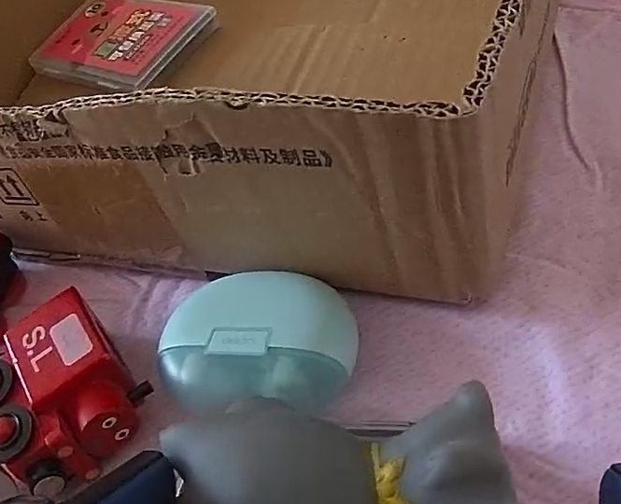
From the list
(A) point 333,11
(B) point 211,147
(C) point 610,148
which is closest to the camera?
(B) point 211,147

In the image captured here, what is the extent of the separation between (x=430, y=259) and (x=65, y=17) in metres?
0.27

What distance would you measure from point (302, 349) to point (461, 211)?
0.185 ft

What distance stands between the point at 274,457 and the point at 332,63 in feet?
0.63

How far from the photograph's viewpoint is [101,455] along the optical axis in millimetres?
197

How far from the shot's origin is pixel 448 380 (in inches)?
7.56

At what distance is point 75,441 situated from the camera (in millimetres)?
187

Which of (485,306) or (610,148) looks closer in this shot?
(485,306)

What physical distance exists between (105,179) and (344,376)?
0.307 feet

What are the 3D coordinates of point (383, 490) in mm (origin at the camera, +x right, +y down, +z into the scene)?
(12, 42, 118)

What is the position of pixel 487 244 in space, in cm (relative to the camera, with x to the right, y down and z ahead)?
(4.6, -0.2, 17.8)

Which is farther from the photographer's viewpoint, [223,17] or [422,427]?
[223,17]

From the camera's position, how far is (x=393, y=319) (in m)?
0.21

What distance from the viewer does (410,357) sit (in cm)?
20.0

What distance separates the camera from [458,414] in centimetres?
12.1

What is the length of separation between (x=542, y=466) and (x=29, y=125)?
0.18m

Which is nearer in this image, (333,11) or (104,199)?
(104,199)

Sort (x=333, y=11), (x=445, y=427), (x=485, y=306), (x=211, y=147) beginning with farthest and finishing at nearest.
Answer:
(x=333, y=11) > (x=485, y=306) > (x=211, y=147) > (x=445, y=427)

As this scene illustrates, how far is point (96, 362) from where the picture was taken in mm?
194

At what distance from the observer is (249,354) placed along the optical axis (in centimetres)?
18.7

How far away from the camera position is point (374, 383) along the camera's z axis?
0.645 feet

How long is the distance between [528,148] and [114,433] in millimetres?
164

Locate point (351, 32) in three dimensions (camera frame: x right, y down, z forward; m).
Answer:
(0.016, -0.094, 0.286)
